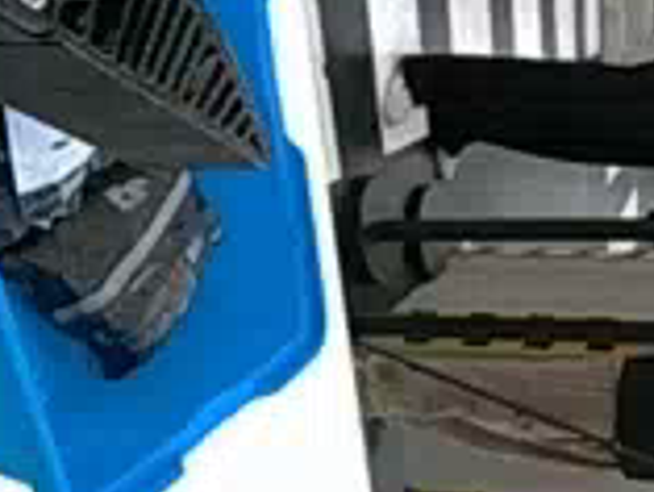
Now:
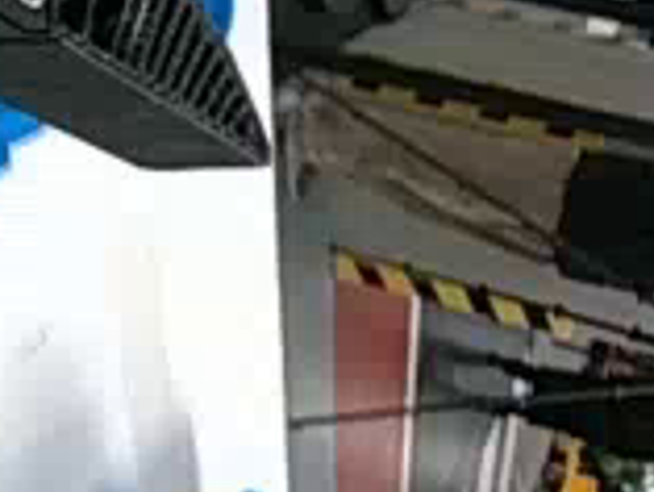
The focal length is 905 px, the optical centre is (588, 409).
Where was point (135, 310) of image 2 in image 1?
out of view
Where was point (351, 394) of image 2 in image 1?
out of view
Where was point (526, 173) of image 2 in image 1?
[576, 389]
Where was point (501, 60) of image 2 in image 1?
[536, 293]
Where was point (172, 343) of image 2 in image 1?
out of view
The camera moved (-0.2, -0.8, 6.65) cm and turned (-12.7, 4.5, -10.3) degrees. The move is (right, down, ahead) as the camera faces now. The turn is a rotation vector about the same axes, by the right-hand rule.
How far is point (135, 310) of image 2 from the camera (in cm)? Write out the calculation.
Match in image 1: out of view, so can't triangulate
Estimated depth: about 55.9 cm
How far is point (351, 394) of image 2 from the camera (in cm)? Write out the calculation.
Match in image 1: out of view, so can't triangulate
Estimated depth: about 360.2 cm
